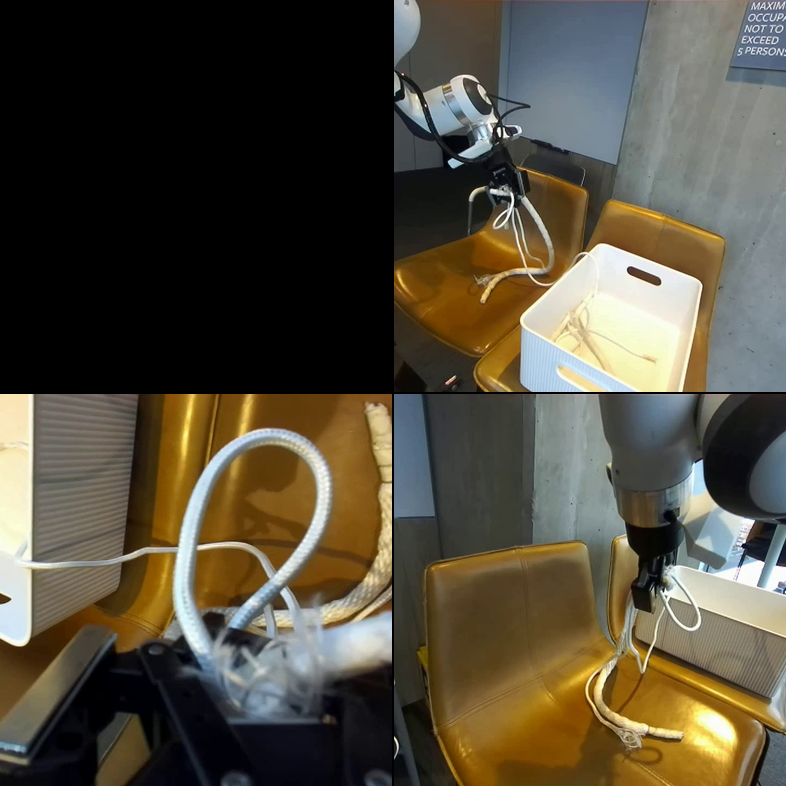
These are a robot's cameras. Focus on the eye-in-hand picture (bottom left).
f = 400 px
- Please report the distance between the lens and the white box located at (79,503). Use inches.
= 15.0
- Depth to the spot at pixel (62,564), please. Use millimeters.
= 372
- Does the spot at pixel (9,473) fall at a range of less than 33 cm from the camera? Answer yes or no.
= no
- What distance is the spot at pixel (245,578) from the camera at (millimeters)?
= 428
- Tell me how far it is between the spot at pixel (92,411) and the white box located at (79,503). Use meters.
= 0.085
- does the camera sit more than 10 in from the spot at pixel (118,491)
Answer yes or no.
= yes
